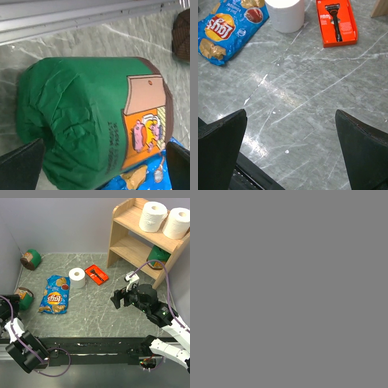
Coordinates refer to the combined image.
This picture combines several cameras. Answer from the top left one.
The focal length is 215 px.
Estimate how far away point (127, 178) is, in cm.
31.5
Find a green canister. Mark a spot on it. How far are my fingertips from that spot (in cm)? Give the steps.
Where the fingertips would meet: pixel (103, 145), depth ~ 14.9 cm
Green canister: pixel (85, 124), depth ~ 13.9 cm
Ahead = object depth - fingertip depth = 13.9 - 14.9 = -1.0 cm
Right of the fingertips ~ -1.1 cm
Down from the fingertips ~ -1.5 cm
Total distance = sqrt(ahead**2 + right**2 + down**2) = sqrt((-1.0)**2 + (-1.1)**2 + (-1.5)**2) = 2.1 cm
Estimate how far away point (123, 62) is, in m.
0.185
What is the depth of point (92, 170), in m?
0.148
